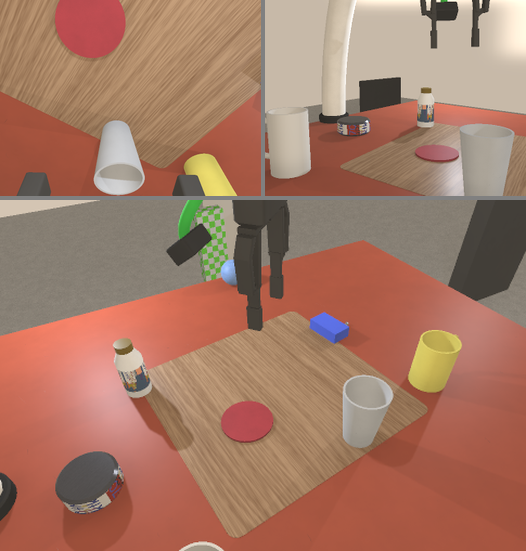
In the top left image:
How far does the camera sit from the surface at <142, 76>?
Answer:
311 mm.
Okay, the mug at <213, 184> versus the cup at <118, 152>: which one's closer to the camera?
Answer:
The cup.
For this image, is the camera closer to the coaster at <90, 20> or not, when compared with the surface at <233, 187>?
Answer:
Yes.
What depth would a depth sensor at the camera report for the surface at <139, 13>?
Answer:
266 mm.
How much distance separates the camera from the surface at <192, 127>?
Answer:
374 mm.
